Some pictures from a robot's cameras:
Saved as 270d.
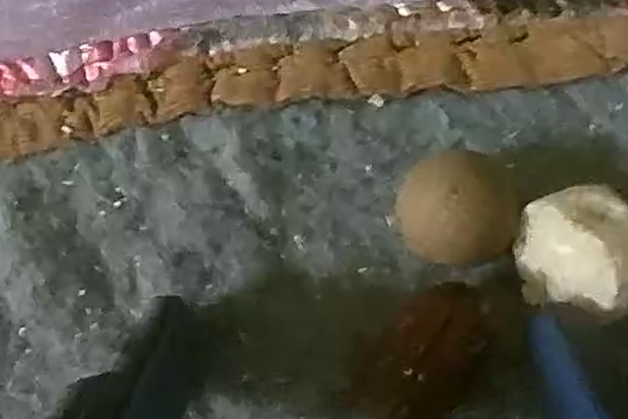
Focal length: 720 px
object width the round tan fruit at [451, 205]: 2.2 cm
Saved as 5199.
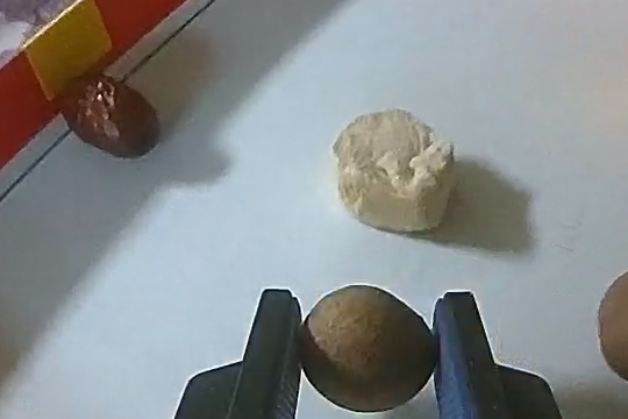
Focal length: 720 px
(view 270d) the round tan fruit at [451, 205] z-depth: 12.0 cm
